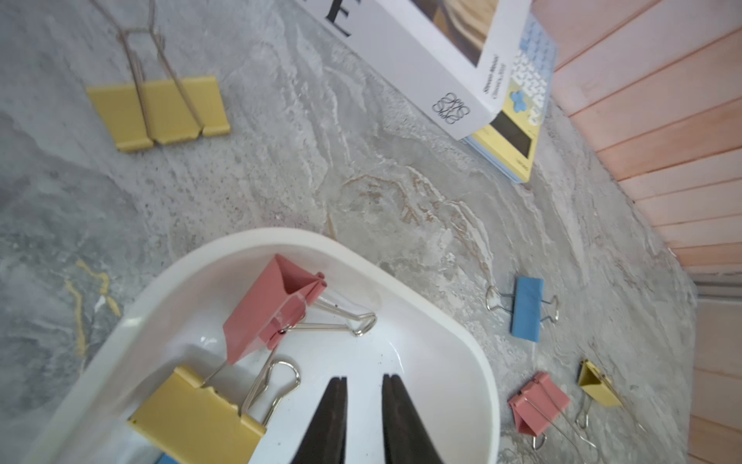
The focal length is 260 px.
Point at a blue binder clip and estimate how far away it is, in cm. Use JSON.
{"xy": [526, 297], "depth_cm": 22.0}
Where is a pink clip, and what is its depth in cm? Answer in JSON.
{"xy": [545, 395], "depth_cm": 22.1}
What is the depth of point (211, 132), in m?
0.134
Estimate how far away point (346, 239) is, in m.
0.166
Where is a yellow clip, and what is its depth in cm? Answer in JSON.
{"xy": [593, 381], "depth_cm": 25.8}
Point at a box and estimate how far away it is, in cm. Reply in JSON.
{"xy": [441, 52], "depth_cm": 16.1}
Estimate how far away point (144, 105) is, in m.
0.117
